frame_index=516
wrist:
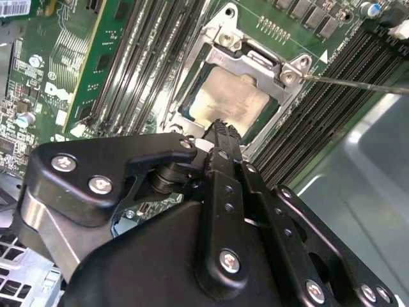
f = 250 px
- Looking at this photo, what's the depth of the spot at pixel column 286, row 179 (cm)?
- 21 centimeters.
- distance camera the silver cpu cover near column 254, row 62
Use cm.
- 15 centimeters.
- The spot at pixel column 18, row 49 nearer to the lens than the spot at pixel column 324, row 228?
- No.
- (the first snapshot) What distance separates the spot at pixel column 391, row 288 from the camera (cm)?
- 12 centimeters.
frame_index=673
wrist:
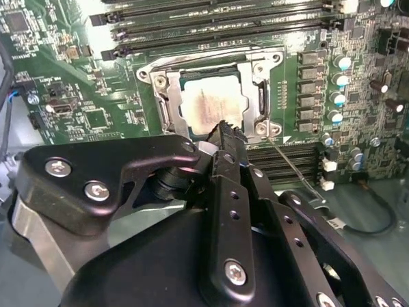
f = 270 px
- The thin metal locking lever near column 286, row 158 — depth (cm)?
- 23 centimeters.
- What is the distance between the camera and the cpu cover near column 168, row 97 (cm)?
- 20 centimeters.
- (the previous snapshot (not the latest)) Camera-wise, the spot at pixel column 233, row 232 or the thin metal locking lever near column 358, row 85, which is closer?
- The spot at pixel column 233, row 232.
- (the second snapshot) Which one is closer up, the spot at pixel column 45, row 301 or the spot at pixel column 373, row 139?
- The spot at pixel column 45, row 301.
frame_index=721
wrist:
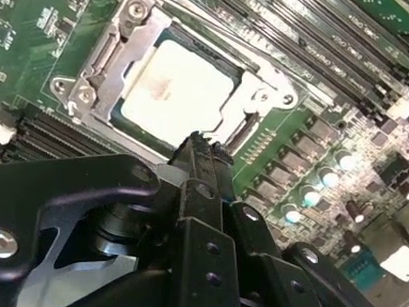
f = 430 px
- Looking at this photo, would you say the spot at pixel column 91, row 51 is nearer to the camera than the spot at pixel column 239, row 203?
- No.
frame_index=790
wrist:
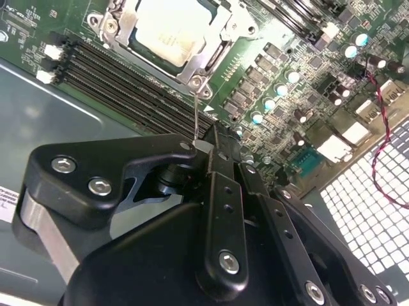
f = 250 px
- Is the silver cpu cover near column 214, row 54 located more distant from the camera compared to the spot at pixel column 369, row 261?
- Yes.
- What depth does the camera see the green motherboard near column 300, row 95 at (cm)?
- 20 centimeters.
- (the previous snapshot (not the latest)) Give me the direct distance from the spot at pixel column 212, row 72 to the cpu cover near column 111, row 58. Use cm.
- 5 centimeters.
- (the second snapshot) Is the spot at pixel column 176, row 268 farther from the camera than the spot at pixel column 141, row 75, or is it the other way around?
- The spot at pixel column 141, row 75.
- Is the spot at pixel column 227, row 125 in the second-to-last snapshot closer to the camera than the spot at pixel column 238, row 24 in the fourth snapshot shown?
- No.
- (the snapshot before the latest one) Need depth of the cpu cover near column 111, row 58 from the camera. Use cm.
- 19 centimeters.
